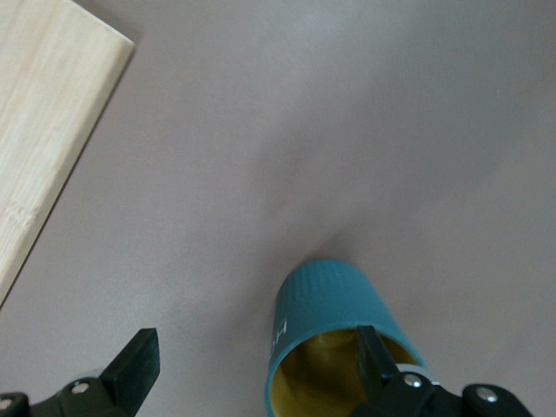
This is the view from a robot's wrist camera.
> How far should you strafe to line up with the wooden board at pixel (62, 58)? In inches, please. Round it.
left 5 in
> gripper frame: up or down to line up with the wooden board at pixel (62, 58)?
up
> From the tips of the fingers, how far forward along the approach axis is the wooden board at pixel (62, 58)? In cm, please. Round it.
8 cm
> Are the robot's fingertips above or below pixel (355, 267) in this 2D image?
below
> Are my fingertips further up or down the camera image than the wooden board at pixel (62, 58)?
down
